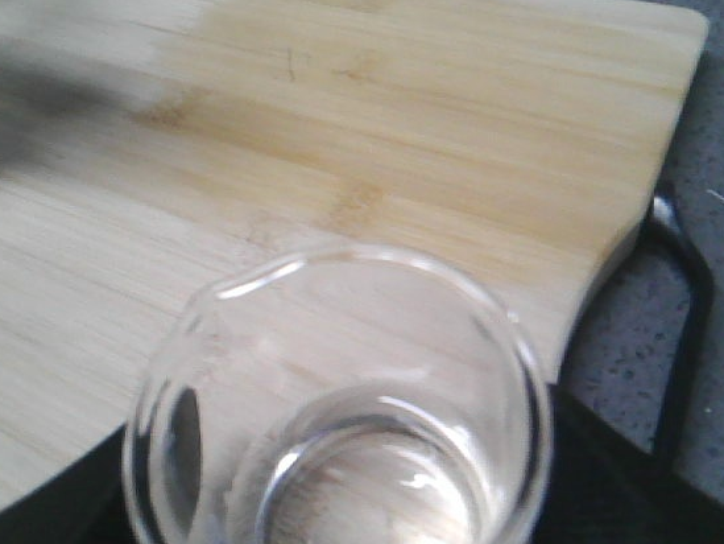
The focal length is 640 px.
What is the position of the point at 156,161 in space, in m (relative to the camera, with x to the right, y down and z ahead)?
(-0.063, -0.034, 0.199)

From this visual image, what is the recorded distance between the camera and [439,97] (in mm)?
205

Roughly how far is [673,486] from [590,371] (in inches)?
3.21

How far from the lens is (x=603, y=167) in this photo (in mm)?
178

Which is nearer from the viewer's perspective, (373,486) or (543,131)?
(373,486)

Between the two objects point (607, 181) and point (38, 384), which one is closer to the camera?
point (38, 384)

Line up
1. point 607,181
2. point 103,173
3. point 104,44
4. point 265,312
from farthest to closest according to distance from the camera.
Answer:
point 104,44, point 103,173, point 607,181, point 265,312

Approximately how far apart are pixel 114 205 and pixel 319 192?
61 mm

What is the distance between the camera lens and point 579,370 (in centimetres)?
16.2

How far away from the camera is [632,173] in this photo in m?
0.17

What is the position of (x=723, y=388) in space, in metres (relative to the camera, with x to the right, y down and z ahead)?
(0.086, 0.028, 0.154)

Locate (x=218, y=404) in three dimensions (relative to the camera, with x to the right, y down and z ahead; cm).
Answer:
(-2.9, 2.7, 13.2)

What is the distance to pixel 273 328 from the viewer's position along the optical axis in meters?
0.15

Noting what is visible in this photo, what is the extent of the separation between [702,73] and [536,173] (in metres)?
0.10

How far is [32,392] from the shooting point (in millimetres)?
150

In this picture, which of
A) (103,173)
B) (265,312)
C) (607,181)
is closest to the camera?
(265,312)

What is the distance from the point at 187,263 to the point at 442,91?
9.7 centimetres

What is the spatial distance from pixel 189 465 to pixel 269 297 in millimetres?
48

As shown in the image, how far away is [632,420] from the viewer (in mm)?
152

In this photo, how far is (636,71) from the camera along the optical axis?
0.664 feet

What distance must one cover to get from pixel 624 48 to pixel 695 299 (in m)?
0.09

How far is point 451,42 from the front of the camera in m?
0.22

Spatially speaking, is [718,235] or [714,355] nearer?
[714,355]
